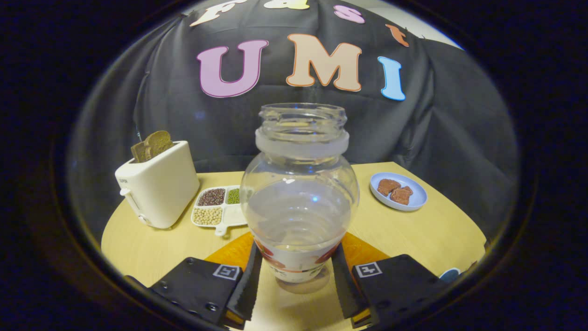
Q1. Checking: how far is the spot at pixel <358, 267> from the spot at pixel <322, 190>? Use cm. Roughly is fine. Use a full sentence.
A1. The vector from the spot at pixel <358, 267> to the spot at pixel <322, 190> has a length of 6 cm.

Q2. Checking: how far is the blue plate seen at <398, 191> from my camera right now? Use cm. Roughly is fine. Use a full sentence.
A2. From where the picture was taken, the blue plate seen at <398, 191> is about 37 cm away.

Q3. Estimate how far from the lens the spot seen at <232, 252> is. Use cm. Roughly is fine. Use a full sentence.
A3. The camera is separated from the spot seen at <232, 252> by 9 cm.

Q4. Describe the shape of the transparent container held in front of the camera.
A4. It has a rounded, bulbous body that narrows to a short cylindrical neck with a wide, open mouth.

Q5. Quick check: how far is the blue plate seen at <398, 191> from the spot seen at <232, 252>? Use cm. Roughly is fine. Use a full sentence.
A5. A string stretched from the blue plate seen at <398, 191> to the spot seen at <232, 252> would measure 45 cm.

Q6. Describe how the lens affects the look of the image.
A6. The wide fisheye lens bends the scene into a rounded view with black, vignetted corners.

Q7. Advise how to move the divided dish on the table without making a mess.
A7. Keep it level and move it slowly so the small grains or beans don't spill out of their compartments.

